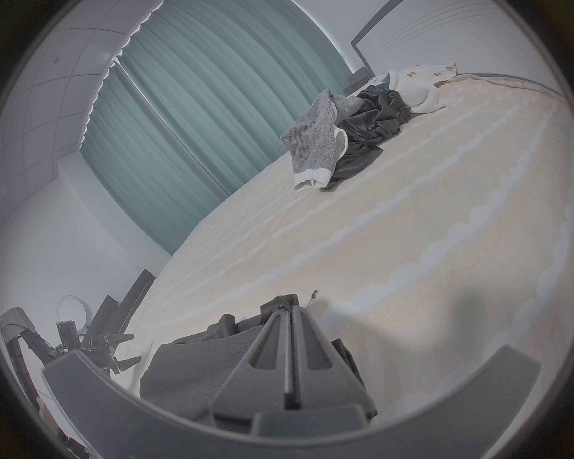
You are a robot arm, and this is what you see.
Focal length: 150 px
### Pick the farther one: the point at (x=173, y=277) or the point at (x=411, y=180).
The point at (x=173, y=277).

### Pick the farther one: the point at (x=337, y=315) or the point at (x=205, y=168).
The point at (x=205, y=168).

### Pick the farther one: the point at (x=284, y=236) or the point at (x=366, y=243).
The point at (x=284, y=236).

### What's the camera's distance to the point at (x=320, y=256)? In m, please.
Around 0.157 m.

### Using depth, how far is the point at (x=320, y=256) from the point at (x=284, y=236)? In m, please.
Around 0.085 m.

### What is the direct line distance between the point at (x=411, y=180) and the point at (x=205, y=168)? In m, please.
Around 1.745 m.

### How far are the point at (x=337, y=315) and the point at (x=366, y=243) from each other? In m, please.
Around 0.068 m.

